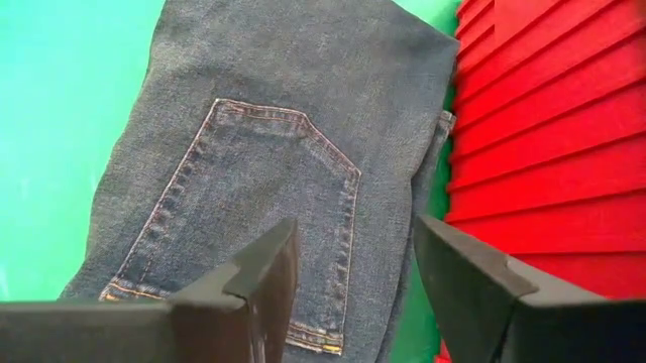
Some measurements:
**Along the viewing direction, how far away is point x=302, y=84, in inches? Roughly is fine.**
Roughly 10 in from the viewpoint.

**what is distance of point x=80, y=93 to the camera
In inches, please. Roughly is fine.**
I'd estimate 9 in.

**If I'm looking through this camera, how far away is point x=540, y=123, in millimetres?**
Point x=540, y=123 sits about 238 mm away.

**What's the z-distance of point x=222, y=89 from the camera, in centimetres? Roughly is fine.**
23 cm, roughly.

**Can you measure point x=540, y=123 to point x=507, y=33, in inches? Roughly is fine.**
About 4 in, straight-line.

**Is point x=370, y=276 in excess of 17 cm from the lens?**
yes

